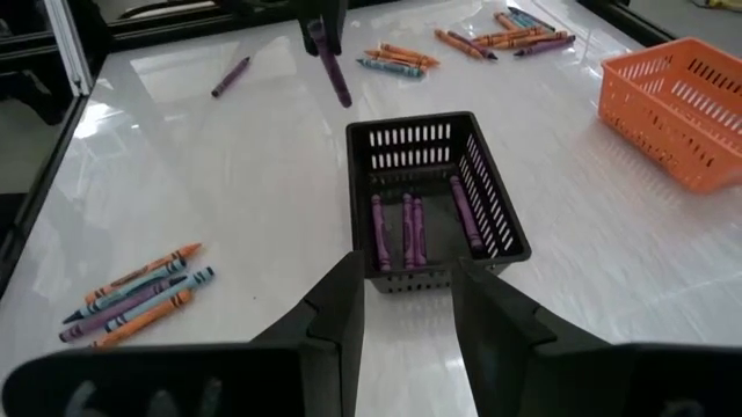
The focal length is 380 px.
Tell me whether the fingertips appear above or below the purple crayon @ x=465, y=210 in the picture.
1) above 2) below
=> 2
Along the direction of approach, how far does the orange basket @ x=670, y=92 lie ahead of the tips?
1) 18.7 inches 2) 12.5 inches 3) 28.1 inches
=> 2
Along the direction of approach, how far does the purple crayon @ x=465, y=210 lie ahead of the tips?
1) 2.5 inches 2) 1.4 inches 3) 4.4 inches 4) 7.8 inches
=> 4
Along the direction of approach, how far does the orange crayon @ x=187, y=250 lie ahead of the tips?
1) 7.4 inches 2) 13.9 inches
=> 1
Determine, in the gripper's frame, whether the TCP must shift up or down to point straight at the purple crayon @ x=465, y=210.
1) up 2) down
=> 2
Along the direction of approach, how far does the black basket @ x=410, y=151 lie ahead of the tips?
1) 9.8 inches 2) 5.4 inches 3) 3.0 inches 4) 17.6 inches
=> 1
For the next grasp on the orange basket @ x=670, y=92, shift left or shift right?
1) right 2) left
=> 1
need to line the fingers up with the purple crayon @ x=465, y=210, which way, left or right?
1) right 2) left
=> 1
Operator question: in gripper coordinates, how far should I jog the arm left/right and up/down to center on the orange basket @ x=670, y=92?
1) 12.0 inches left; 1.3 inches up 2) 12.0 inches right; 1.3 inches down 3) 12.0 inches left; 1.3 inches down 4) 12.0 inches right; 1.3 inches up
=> 4
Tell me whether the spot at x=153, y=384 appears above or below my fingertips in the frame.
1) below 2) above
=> 1
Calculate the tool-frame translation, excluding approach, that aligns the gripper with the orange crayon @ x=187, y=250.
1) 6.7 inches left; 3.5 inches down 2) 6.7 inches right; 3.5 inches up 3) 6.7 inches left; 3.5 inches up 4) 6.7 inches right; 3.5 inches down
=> 1
